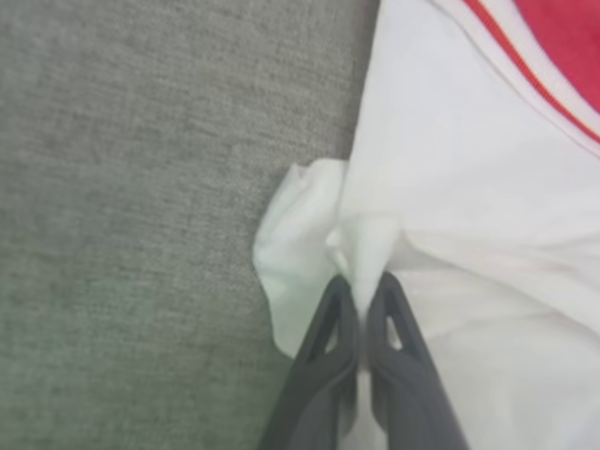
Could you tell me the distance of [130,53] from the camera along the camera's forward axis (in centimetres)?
11.5

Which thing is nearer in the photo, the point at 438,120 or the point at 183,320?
the point at 183,320

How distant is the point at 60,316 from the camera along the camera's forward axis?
4.10 inches

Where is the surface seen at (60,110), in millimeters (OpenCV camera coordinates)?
(-49, -23, 109)

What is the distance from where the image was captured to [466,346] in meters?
0.128

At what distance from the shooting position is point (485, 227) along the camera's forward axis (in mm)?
133

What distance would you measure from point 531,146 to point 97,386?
0.133 meters

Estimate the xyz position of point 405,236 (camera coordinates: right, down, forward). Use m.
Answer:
(0.027, 0.003, 0.124)

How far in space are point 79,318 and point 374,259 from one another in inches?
2.42

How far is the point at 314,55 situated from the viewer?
0.129 meters

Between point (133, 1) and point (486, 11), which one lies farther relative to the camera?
point (486, 11)

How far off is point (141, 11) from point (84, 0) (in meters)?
0.011

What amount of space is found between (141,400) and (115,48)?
76 millimetres

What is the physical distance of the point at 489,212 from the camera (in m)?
0.134

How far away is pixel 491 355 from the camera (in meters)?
0.129

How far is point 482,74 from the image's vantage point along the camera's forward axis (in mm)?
140

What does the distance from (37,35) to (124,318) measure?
6.1cm

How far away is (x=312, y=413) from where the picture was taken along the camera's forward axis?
0.228ft

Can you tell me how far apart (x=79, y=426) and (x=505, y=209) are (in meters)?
0.119

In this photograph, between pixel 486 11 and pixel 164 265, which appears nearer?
pixel 164 265

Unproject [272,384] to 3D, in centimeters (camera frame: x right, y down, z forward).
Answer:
(-0.7, 3.8, 11.5)
